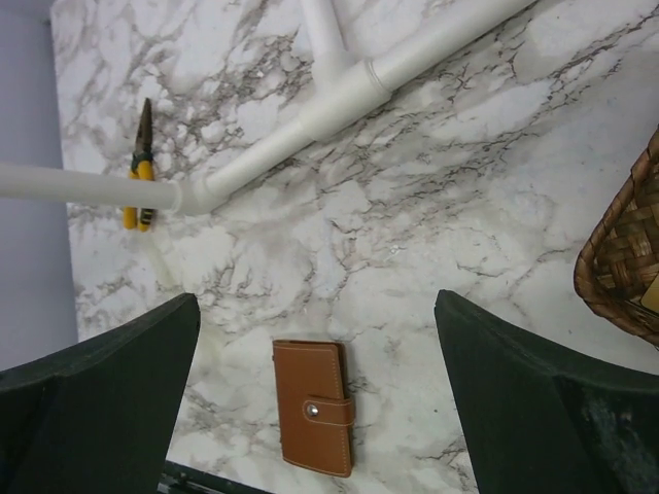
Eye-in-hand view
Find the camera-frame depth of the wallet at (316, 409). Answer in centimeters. 32.5 centimeters
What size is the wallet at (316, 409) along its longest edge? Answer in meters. 0.106 meters
